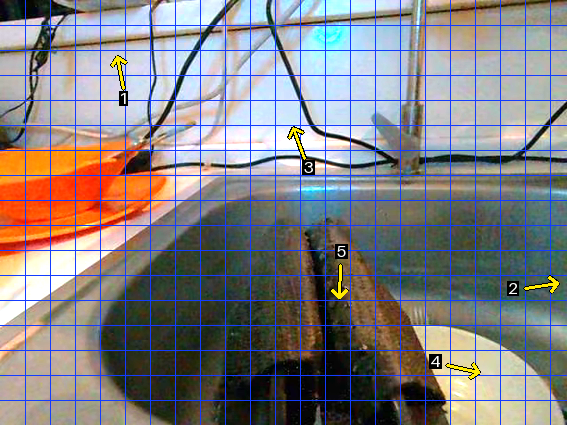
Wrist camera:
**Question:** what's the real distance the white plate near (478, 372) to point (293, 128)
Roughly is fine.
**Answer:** Somewhere around 388 mm.

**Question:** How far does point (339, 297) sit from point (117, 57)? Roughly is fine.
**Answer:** Roughly 606 mm in a straight line.

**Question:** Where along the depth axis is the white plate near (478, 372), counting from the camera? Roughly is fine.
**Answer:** Looks like 338 mm.

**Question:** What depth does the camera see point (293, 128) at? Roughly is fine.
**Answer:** Somewhere near 542 mm.

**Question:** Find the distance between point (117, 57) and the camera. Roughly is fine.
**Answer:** About 548 mm.

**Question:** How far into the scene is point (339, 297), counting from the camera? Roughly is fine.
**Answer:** I'd estimate 66 mm.

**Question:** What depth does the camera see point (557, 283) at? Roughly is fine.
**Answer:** Maybe 410 mm.

